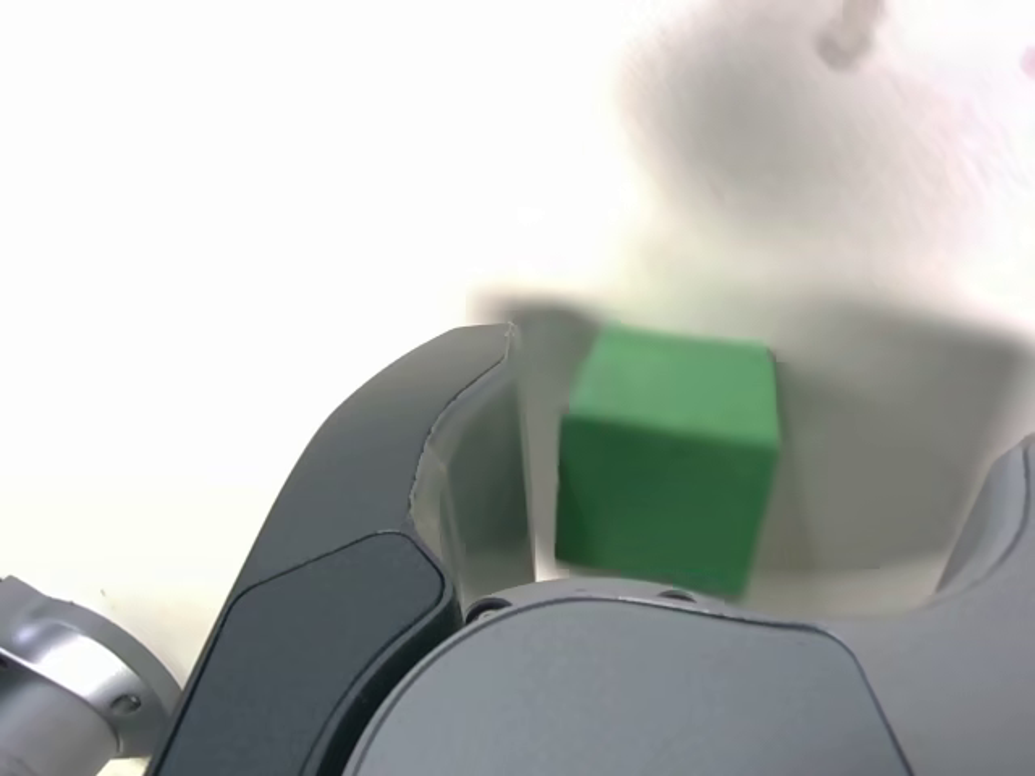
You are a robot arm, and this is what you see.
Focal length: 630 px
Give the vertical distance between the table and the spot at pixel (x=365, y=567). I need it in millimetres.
Its height is 93 millimetres.
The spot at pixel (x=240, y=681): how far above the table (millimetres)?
Its height is 108 millimetres.
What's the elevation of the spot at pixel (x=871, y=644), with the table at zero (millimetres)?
Its height is 93 millimetres.
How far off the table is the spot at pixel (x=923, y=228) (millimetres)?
Its height is 0 millimetres.
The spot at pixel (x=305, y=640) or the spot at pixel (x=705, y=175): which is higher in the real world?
The spot at pixel (x=305, y=640) is higher.
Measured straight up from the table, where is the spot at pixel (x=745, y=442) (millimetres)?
Its height is 40 millimetres.
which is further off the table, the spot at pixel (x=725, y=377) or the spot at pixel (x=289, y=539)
The spot at pixel (x=289, y=539) is higher.
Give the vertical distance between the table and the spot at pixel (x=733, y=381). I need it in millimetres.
Its height is 21 millimetres.
